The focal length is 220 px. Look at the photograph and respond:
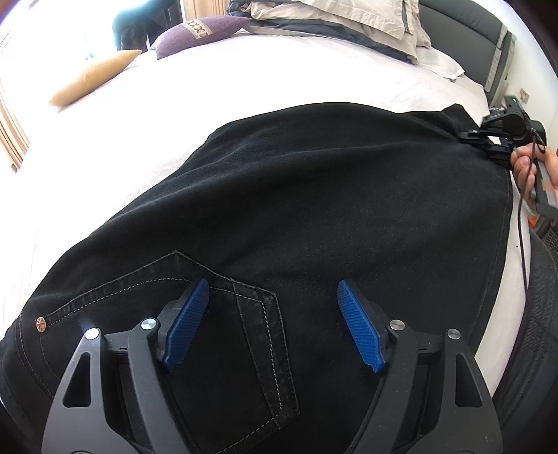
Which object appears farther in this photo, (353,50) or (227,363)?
(353,50)

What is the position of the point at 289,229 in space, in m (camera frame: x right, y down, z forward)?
(0.010, 0.002, 0.132)

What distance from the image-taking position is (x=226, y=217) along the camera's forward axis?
0.424 feet

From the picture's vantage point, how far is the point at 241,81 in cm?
36.3

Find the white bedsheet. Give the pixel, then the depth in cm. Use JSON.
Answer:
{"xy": [243, 77], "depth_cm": 37.9}

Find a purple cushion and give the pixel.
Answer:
[198,35]

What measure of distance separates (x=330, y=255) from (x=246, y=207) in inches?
2.28

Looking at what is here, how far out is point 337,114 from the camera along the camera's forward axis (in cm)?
15.7

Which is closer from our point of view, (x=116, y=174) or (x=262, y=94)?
(x=116, y=174)

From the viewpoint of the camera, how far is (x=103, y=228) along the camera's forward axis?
10.9cm

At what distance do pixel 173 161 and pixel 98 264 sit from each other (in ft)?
0.534

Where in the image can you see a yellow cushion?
(93,75)

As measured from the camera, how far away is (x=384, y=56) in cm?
63.5

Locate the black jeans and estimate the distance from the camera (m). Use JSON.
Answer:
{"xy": [314, 209], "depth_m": 0.137}

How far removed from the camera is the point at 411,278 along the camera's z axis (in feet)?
0.397

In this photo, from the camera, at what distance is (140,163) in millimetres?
234

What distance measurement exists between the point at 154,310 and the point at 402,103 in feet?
1.677

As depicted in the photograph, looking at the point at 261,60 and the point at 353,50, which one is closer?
the point at 261,60

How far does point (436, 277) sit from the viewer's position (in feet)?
0.393

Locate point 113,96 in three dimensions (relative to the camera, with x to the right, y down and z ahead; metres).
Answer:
(-0.475, -0.389, 0.428)

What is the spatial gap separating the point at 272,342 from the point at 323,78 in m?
0.477
